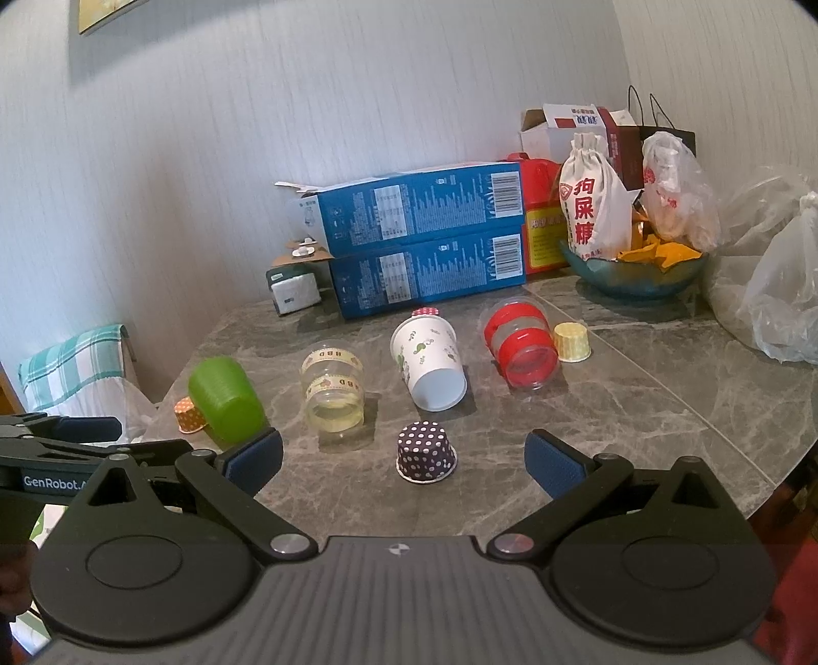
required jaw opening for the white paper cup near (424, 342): 0.056 m
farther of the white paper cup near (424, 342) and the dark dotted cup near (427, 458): the white paper cup
